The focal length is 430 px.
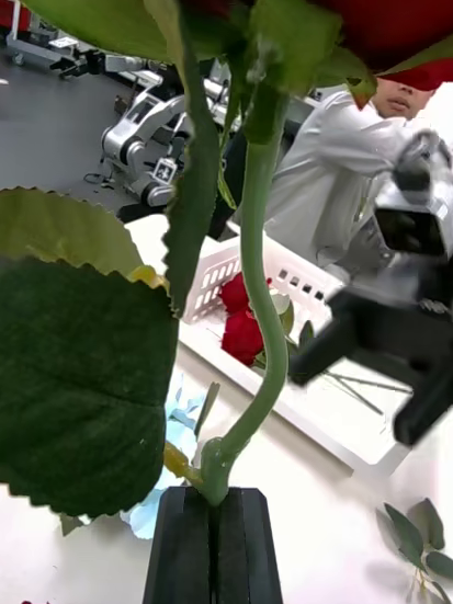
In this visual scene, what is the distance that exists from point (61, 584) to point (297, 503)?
9.98 inches

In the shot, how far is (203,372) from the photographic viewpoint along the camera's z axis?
23.59 inches

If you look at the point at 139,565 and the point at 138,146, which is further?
the point at 138,146

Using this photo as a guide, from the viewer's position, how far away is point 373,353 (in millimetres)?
308

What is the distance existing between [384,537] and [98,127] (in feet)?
13.659

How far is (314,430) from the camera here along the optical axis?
21.20 inches

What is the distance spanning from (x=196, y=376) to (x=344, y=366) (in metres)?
0.269

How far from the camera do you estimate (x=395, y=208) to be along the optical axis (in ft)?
0.940

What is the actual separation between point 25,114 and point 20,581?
12.924ft

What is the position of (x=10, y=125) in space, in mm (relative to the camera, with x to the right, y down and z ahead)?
(-1658, -1358, 3191)

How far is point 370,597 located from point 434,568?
0.101m

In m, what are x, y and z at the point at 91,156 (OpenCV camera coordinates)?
(-1.065, -1.155, 3.324)

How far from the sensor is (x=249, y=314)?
2.036 ft

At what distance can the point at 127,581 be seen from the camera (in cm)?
35.6

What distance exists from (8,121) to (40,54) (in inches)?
86.30

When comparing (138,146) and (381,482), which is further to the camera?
(138,146)

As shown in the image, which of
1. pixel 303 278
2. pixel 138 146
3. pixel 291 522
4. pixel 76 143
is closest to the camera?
pixel 291 522

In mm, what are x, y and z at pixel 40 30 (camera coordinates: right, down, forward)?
(-2524, -3693, 5574)

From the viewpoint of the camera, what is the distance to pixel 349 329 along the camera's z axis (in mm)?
308

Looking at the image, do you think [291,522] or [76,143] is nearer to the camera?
[291,522]

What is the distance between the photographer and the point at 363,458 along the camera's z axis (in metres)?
0.522

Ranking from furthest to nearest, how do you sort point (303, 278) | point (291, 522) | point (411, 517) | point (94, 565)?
point (303, 278)
point (411, 517)
point (291, 522)
point (94, 565)

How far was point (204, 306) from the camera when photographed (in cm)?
70.4
